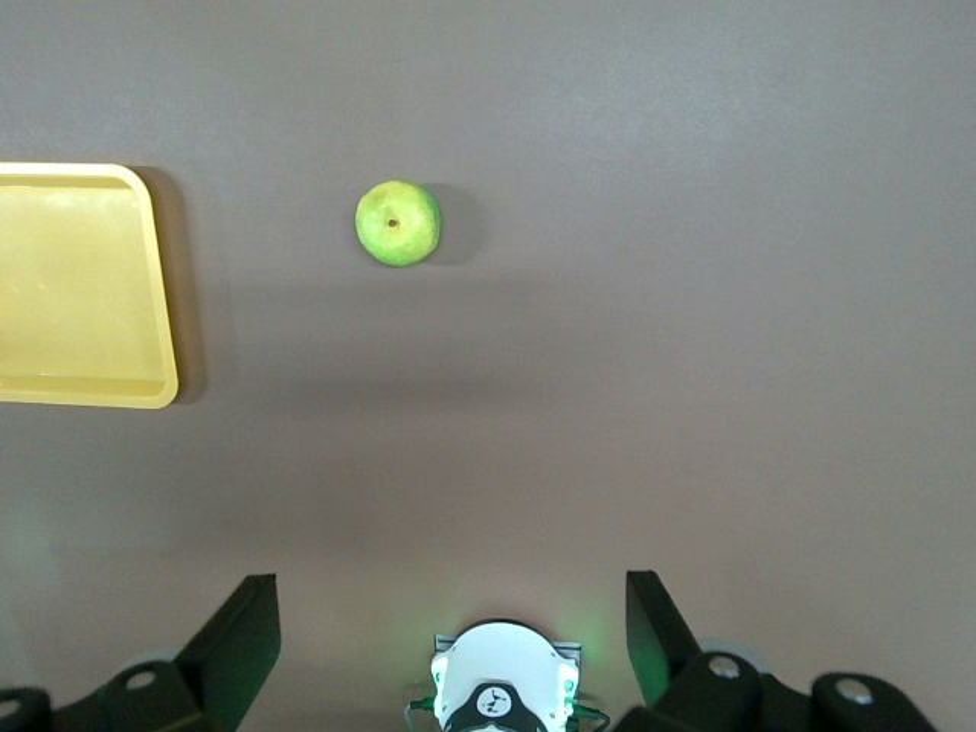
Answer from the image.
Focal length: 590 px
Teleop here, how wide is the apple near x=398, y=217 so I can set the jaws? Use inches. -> 3 inches
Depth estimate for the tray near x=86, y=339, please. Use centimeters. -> 67 centimeters
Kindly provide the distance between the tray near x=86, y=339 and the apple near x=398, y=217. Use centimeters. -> 42 centimeters
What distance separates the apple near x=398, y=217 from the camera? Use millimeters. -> 534 millimeters
